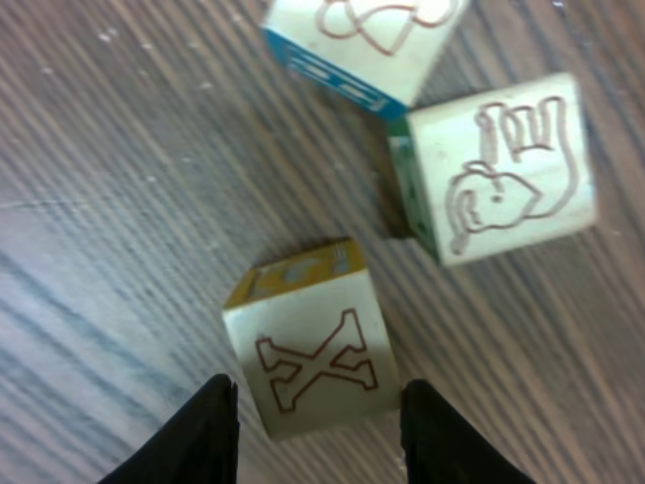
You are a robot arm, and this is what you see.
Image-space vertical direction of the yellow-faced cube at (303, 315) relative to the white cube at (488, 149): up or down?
down

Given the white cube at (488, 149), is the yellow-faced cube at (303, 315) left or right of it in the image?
left

